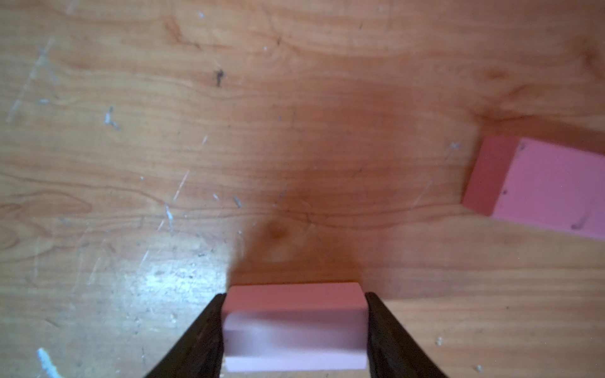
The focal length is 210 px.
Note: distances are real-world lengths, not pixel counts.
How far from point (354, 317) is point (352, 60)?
9.4 centimetres

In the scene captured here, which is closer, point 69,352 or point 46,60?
point 46,60

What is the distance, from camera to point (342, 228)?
9.7 centimetres

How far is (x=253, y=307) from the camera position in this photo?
0.275 feet

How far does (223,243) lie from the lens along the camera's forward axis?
0.10 metres

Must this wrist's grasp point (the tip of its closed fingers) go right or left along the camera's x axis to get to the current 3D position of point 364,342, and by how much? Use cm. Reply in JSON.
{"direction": "right", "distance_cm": 2.6}

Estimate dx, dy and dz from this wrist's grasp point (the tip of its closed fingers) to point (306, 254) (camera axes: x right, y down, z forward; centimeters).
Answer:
(0.4, -2.0, 0.4)

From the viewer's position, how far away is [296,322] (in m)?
0.08

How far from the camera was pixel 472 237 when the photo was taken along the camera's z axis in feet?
0.33

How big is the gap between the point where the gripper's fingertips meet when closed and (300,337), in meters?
0.01

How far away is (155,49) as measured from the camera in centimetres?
8.3

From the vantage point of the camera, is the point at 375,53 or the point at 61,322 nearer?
the point at 375,53

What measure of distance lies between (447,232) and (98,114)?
6.26 inches

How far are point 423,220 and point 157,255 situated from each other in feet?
0.41

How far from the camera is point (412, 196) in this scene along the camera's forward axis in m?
0.10

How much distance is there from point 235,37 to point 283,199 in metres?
0.06

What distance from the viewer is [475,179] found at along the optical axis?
0.292 feet

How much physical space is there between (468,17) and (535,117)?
4.8 cm

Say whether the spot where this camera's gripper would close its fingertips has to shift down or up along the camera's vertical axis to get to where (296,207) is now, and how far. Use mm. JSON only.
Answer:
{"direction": "up", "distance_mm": 41}

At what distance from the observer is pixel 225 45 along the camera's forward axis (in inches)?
3.24

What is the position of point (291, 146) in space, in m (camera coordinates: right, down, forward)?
(-0.002, -0.016, 0.090)

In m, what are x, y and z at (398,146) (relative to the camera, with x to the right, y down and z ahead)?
(0.043, -0.016, 0.091)

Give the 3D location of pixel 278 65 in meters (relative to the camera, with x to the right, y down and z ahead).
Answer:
(-0.007, -0.044, 0.084)

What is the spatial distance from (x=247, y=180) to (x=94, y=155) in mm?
65
